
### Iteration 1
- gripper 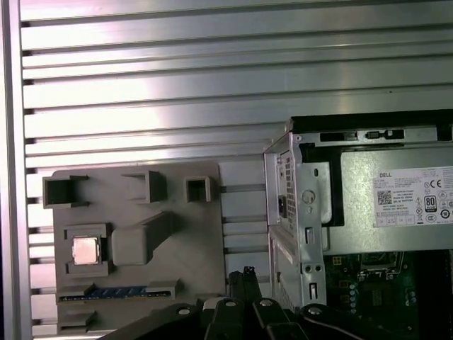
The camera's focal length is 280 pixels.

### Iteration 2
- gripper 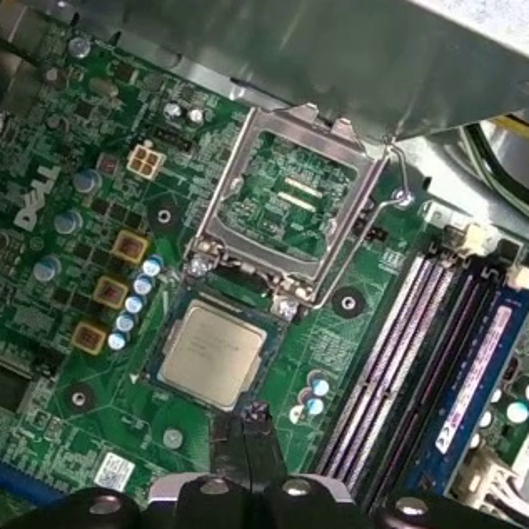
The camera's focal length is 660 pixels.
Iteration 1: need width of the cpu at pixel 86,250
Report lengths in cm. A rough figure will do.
3 cm

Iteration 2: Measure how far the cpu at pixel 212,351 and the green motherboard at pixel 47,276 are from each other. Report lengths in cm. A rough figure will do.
7 cm

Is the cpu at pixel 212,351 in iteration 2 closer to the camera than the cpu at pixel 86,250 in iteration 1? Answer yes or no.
yes

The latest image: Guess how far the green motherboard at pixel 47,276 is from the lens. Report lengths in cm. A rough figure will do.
24 cm

